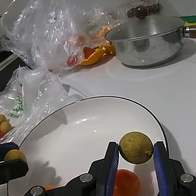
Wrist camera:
Prompt: Estimate the distance from the camera to the tomato at (x=125, y=185). [metres]
Response: 0.113 m

Prompt: Is the point at (x=60, y=181) more remote from the camera than the point at (x=92, y=37)? (Y/N)
Response: N

Prompt: Estimate the distance from the camera to the point at (x=153, y=97). [metres]
Response: 0.229 m

Prompt: Tell me how far into the scene the point at (x=185, y=194) sits, measured from the camera. [metres]
Response: 0.061 m

Prompt: Length of the straight line joining the tomato at (x=125, y=185) and the point at (x=92, y=37) (metres)?
Response: 0.396 m

Prompt: Ranking the point at (x=135, y=146) and the point at (x=4, y=17) by distance from the camera, which comes out farther?
Response: the point at (x=4, y=17)

Prompt: Checking: how far is the point at (x=8, y=180) from my camera right now (metres)?
Response: 0.123 m

Prompt: If you stretched a string from the point at (x=8, y=180) straight to the point at (x=153, y=97), how long would it be (metres)?
Response: 0.209 m

